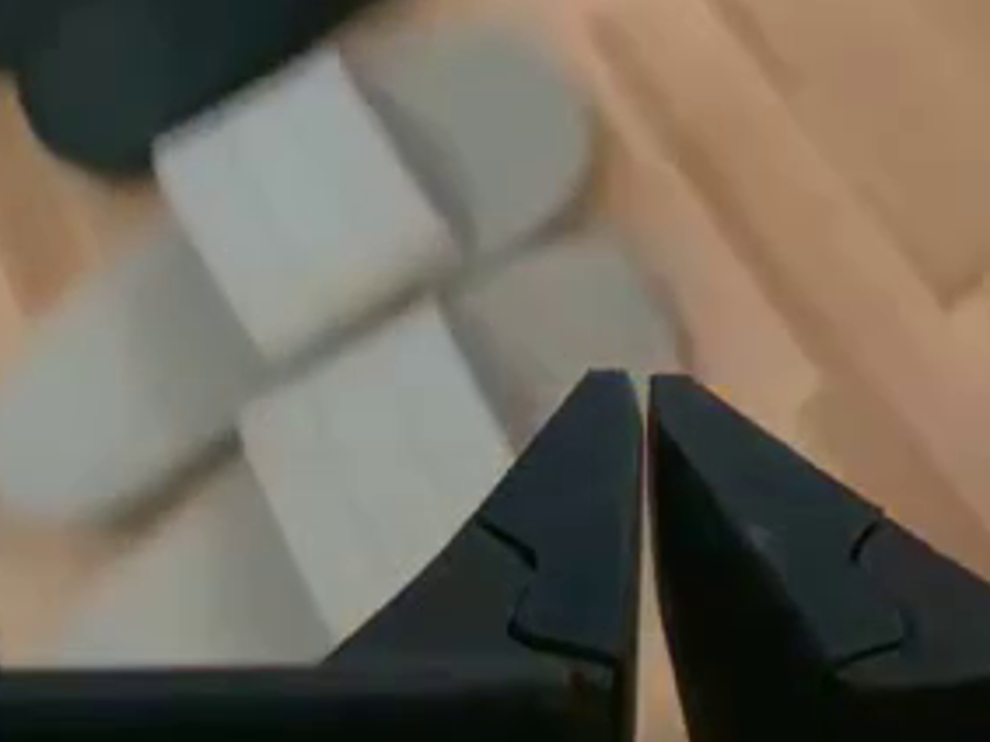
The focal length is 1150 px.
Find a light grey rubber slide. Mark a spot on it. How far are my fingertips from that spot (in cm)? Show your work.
Where the fingertips would meet: pixel (674, 425), depth ≈ 10.9 cm
Light grey rubber slide: pixel (397, 159), depth ≈ 36.2 cm
Ahead = object depth − fingertip depth = 36.2 − 10.9 = 25.3 cm
Right of the fingertips ≈ -6.3 cm
Down from the fingertips ≈ -4.1 cm
Distance = √(ahead² + right² + down²) = √(25.3² + (-6.3)² + (-4.1)²) = 26.4 cm
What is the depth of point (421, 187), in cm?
38.6
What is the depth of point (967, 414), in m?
0.353
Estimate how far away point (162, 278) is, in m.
0.428
